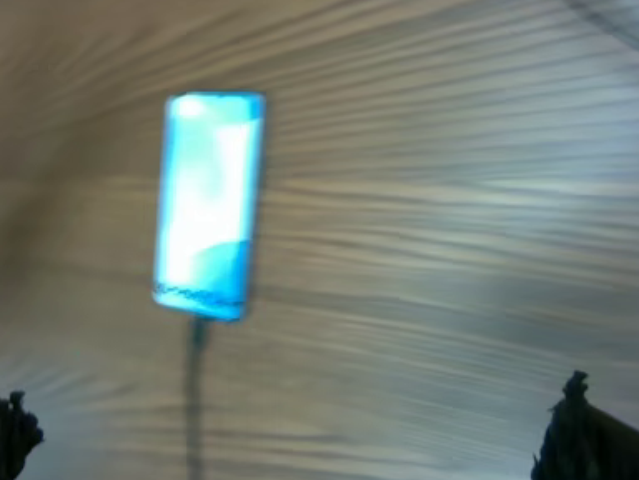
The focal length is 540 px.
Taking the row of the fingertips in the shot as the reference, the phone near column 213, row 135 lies above it.
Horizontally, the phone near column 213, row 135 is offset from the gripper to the left.
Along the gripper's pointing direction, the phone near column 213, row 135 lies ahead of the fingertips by 30.0 cm.
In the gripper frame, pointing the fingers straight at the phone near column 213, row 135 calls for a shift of 5.4 cm to the left and 2.9 cm down.
